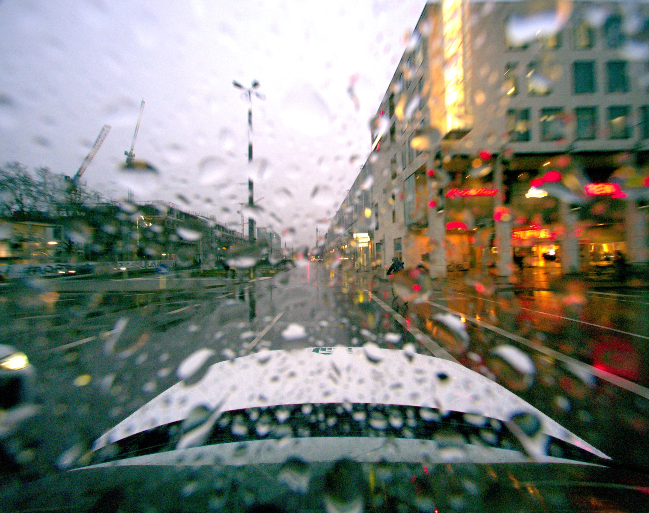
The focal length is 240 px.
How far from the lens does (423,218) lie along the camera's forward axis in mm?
21811

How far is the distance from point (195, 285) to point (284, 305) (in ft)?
24.3

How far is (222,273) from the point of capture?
25.3 meters

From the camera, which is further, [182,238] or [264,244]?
[264,244]

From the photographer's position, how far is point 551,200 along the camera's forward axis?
21819 millimetres

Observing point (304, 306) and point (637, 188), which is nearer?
point (304, 306)

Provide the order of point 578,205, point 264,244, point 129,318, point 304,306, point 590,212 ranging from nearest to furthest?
1. point 304,306
2. point 129,318
3. point 578,205
4. point 590,212
5. point 264,244

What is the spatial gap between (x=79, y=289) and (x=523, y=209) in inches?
1259

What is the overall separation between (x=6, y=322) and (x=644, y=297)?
159 feet

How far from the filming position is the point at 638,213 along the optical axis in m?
18.5

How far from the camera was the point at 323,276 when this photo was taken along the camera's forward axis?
208ft

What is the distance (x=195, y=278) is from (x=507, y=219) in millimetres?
21811

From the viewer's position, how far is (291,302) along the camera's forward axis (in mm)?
8815

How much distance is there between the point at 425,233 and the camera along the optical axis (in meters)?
23.9

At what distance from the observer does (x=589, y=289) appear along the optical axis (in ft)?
38.3

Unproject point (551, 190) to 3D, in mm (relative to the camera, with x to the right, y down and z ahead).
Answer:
(20038, -5713, 21875)

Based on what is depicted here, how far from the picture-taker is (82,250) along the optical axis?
7137 cm

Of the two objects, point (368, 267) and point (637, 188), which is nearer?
point (637, 188)

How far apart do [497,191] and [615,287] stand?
9608 mm

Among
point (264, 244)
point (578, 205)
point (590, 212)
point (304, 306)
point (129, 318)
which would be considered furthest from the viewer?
point (264, 244)

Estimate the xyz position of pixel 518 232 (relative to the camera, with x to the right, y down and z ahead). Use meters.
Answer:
(21.27, -2.48, 27.27)

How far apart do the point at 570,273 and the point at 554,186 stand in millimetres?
8383

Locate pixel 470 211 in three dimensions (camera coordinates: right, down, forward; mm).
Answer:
(12677, -3893, 21770)
